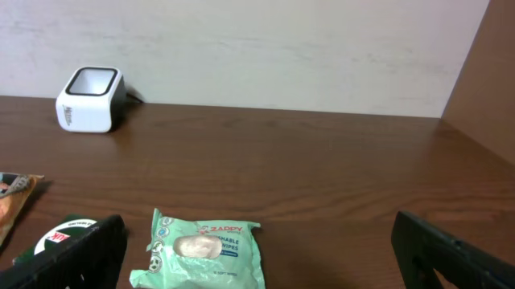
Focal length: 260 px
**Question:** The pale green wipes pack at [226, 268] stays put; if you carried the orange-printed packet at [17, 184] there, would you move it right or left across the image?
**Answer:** right

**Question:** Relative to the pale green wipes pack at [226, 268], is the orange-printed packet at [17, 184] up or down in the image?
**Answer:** up

